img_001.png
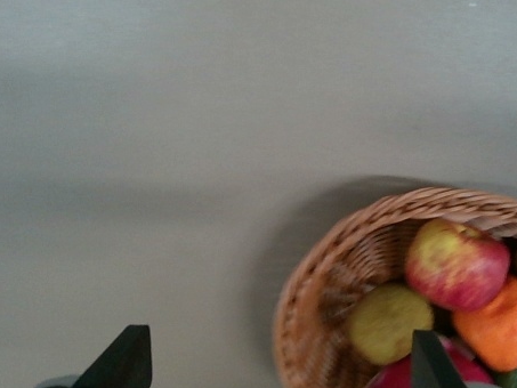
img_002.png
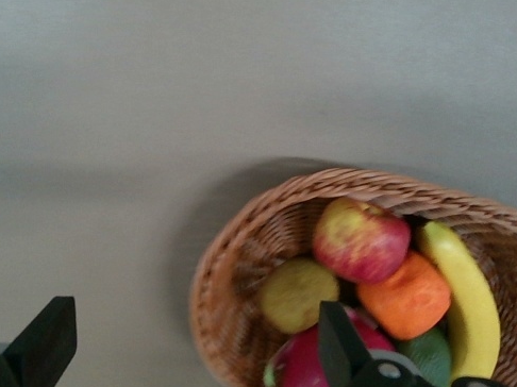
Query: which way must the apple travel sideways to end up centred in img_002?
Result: left
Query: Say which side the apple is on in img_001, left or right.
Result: right
